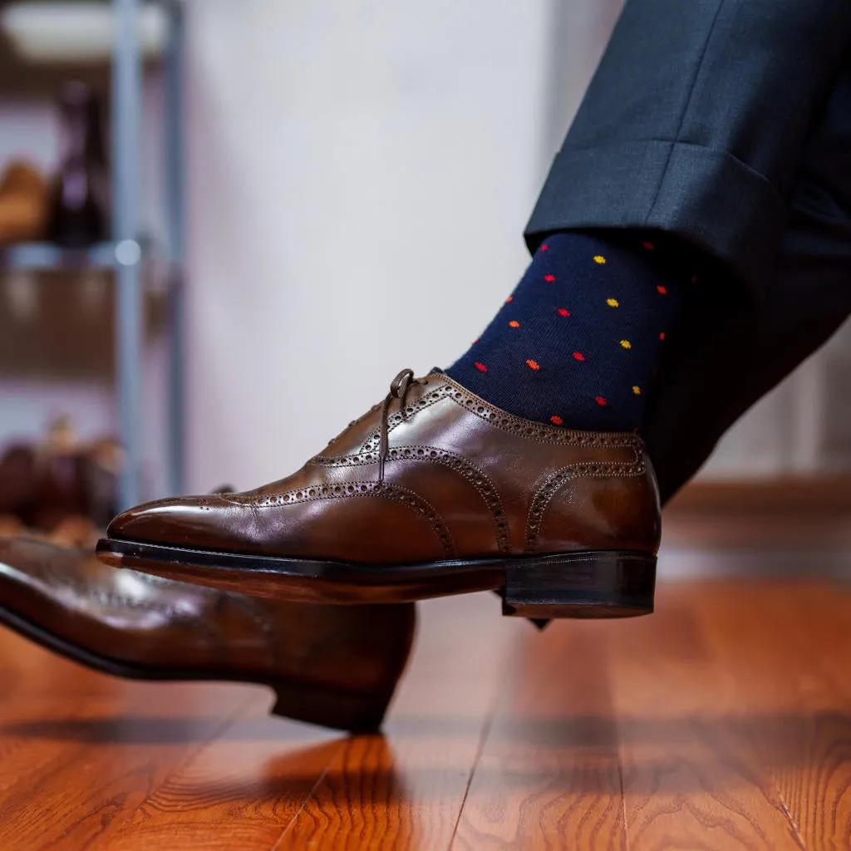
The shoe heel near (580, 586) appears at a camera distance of 0.832 m.
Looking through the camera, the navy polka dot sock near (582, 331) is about 0.862 m away.
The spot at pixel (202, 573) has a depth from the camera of 0.812 m.
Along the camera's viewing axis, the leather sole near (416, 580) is 0.829 m out.
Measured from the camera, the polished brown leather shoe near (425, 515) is 0.831 m away.
